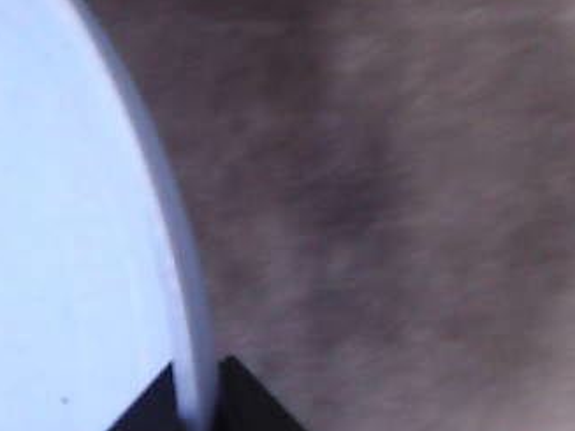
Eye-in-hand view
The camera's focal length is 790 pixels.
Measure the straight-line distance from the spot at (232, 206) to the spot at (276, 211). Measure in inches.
0.5 in
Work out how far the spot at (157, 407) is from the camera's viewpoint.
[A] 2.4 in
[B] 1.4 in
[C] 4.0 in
C
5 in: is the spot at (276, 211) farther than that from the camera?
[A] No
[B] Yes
B
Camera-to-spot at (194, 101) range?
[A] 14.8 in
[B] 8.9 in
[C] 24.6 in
B
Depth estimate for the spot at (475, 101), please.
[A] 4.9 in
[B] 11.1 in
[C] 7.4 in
C
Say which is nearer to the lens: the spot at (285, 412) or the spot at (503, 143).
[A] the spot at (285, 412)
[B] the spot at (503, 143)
A
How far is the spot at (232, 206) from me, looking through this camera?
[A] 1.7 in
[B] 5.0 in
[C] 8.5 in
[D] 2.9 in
C
